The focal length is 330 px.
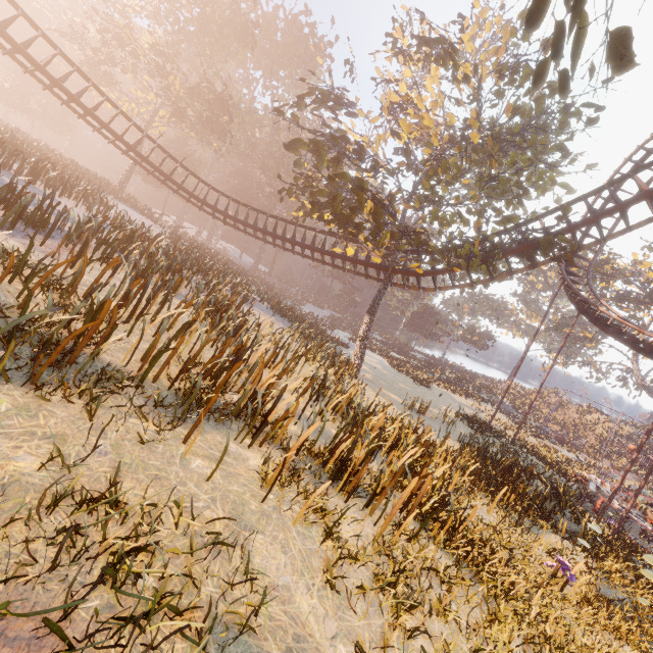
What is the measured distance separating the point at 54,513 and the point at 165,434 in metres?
1.81

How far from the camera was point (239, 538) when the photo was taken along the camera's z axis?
11.3ft

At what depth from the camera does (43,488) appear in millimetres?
2768

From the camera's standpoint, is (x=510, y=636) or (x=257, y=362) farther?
(x=257, y=362)

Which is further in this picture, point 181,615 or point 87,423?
point 87,423

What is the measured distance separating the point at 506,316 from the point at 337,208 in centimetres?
7296

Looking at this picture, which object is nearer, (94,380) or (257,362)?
(94,380)

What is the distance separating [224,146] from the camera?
137ft

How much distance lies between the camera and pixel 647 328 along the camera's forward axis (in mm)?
45125

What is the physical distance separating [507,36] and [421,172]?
8.07 metres

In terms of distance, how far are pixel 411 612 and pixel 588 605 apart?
8551 millimetres

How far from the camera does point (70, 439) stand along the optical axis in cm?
340

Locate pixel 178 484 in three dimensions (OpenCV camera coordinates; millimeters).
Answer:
(-1716, 1822, 3773)

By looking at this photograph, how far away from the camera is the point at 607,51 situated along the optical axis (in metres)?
3.48

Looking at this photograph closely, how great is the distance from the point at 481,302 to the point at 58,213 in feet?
262

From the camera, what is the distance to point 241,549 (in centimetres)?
339

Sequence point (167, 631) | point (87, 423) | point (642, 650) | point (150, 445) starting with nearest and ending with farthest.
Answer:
point (167, 631)
point (87, 423)
point (150, 445)
point (642, 650)

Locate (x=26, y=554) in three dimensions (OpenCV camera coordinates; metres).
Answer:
(-2.09, 1.59, 2.27)

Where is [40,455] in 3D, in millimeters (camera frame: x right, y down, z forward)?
(-2647, 1194, 3020)

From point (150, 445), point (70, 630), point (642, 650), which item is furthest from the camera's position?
point (642, 650)

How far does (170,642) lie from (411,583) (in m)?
3.69

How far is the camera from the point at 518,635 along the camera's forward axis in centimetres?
506

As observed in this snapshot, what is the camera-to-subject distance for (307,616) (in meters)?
3.22
